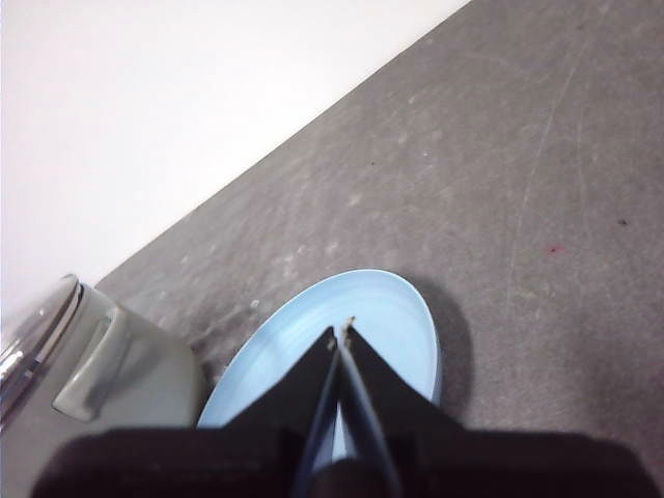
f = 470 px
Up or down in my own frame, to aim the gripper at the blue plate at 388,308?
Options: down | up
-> down
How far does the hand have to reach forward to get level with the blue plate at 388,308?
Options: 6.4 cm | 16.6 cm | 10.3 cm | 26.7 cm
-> 16.6 cm
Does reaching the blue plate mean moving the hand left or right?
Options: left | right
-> right
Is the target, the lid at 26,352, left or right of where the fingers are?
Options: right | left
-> left
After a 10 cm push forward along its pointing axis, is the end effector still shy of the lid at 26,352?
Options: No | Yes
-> Yes
